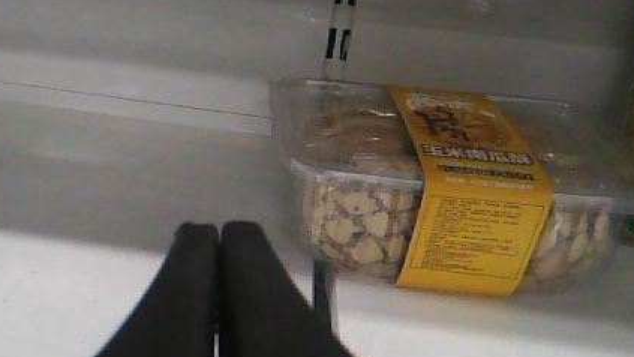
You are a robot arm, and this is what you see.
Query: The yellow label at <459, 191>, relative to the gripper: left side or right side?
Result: right
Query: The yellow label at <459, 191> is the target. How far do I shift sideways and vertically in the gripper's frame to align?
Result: right: 14.1 centimetres and down: 13.6 centimetres
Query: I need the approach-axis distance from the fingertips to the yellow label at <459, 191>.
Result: 27.2 centimetres
